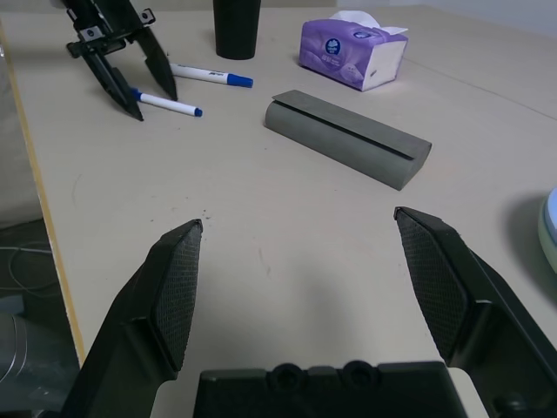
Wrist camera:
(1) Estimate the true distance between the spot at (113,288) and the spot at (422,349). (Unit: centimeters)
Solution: ~17.5 cm.
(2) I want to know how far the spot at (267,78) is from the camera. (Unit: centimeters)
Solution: ~47.8 cm.
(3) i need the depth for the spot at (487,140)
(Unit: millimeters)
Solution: ~390 mm.
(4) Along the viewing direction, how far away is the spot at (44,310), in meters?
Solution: ~1.004 m.
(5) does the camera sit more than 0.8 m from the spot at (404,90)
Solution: Nope.
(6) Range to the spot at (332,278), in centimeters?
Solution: ~21.7 cm.
